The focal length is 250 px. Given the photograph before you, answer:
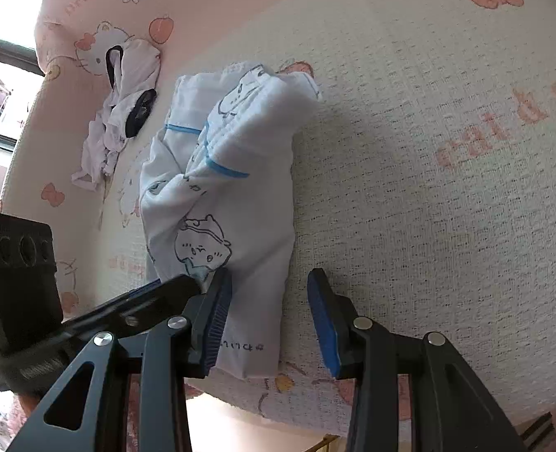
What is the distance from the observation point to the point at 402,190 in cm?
10.5

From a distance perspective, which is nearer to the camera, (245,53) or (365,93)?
(365,93)

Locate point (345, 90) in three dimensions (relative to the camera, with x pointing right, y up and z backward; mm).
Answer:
(41, 80, -132)

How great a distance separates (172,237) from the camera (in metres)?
0.125

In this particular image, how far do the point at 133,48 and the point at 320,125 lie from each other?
0.498 metres

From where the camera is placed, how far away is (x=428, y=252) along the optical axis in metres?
0.094

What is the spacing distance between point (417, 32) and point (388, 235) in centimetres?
12.8

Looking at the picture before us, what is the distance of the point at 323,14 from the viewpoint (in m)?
0.153

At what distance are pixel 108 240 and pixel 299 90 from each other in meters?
0.416

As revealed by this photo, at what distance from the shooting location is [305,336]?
12.3 centimetres

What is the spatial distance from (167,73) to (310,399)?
1.517ft

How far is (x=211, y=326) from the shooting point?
0.269 ft

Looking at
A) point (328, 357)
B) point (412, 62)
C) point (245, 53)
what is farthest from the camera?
point (245, 53)

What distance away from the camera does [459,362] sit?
54 mm

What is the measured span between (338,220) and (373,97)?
72 mm

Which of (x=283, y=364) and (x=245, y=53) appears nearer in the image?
(x=283, y=364)

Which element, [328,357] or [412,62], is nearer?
[328,357]

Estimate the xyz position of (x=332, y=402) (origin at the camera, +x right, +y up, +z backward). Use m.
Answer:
(0.029, -0.090, -0.104)

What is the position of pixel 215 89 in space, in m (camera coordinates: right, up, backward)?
(-0.036, 0.078, -0.127)

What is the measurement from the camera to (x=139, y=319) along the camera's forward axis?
9.7 cm

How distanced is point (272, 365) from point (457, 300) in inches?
3.84

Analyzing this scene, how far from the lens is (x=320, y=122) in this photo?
0.458 feet

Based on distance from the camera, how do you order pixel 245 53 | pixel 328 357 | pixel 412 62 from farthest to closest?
pixel 245 53
pixel 412 62
pixel 328 357
